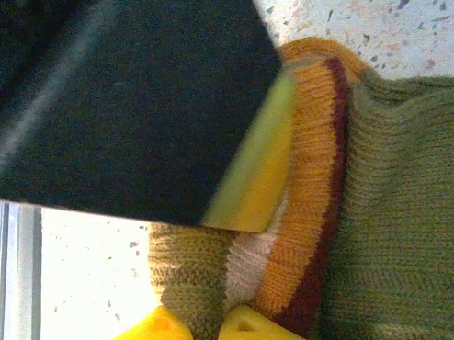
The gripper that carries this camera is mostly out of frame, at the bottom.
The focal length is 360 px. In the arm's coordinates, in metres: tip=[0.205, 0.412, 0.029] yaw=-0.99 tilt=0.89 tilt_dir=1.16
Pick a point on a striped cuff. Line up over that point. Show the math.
Striped cuff: at (306, 202)
Where the gripper would land: (243, 324)
Gap right in the picture ≈ 0.026 m
Gap up in the picture ≈ 0.031 m
Picture right, in the arm's axes = (cos(yaw), sin(yaw)) = (cos(-0.99), sin(-0.99)) = (0.549, -0.836)
Picture up, in the arm's axes = (-sin(yaw), cos(yaw)) = (0.836, 0.549)
Move = gap right × picture right + gap up × picture up = 0.026 × (0.549, -0.836) + 0.031 × (0.836, 0.549) = (0.040, -0.005) m
Target = tip + move = (0.205, 0.412) + (0.040, -0.005) = (0.245, 0.407) m
Length of the move = √(0.040² + (-0.005)²) = 0.040 m
Lined up already (within 0.02 m)? 0.040 ≥ 0.02, so no
